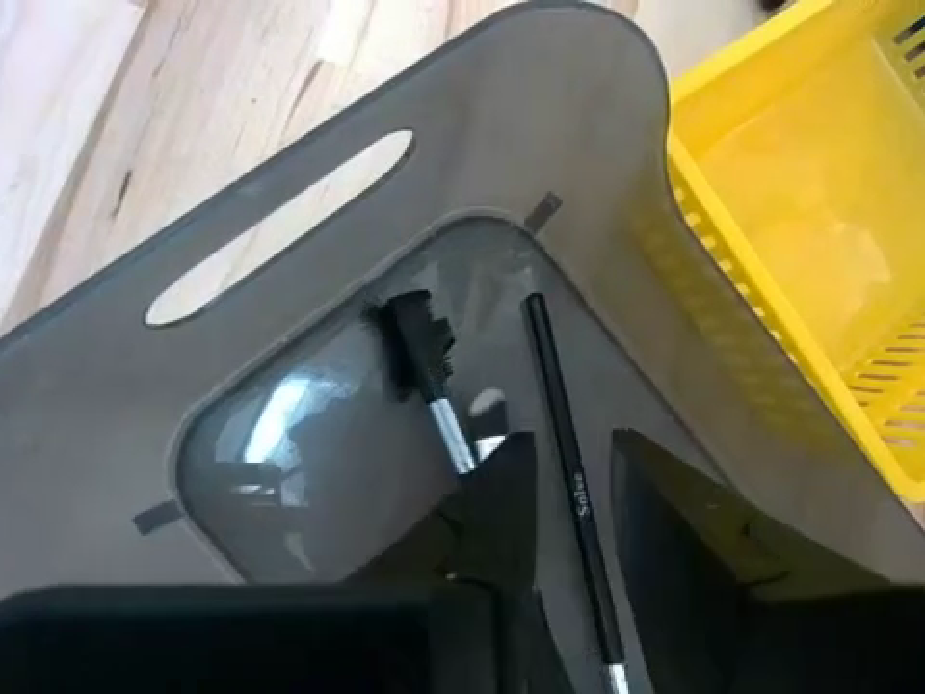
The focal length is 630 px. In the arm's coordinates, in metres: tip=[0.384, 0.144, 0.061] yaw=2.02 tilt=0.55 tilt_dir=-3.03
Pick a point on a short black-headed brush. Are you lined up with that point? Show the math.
Short black-headed brush: pixel (421, 347)
Going straight down, the gripper lands at: (511, 461)
Offset right in the picture ≈ -0.026 m
Offset up in the picture ≈ 0.030 m
Picture right, in the arm's axes = (cos(yaw), sin(yaw)) = (cos(2.02), sin(2.02)) = (-0.434, 0.901)
Picture up, in the arm's axes = (-sin(yaw), cos(yaw)) = (-0.901, -0.434)
Move = offset right × picture right + offset up × picture up = -0.026 × (-0.434, 0.901) + 0.030 × (-0.901, -0.434) = (-0.016, -0.036) m
New position = tip + move = (0.384, 0.144) + (-0.016, -0.036) = (0.368, 0.108) m
Length of the move = √((-0.016)² + (-0.036)²) = 0.039 m
Lined up (within 0.02 m)? 0.039 ≥ 0.02, so no
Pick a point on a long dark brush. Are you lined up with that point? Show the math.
Long dark brush: pixel (544, 367)
Going straight down, the gripper lands at: (511, 461)
Offset right in the picture ≈ 0.009 m
Offset up in the picture ≈ 0.027 m
Picture right, in the arm's axes = (cos(yaw), sin(yaw)) = (cos(2.02), sin(2.02)) = (-0.434, 0.901)
Picture up, in the arm's axes = (-sin(yaw), cos(yaw)) = (-0.901, -0.434)
Move = offset right × picture right + offset up × picture up = 0.009 × (-0.434, 0.901) + 0.027 × (-0.901, -0.434) = (-0.028, -0.004) m
New position = tip + move = (0.384, 0.144) + (-0.028, -0.004) = (0.356, 0.140) m
Length of the move = √((-0.028)² + (-0.004)²) = 0.028 m
Lined up (within 0.02 m)? 0.028 ≥ 0.02, so no
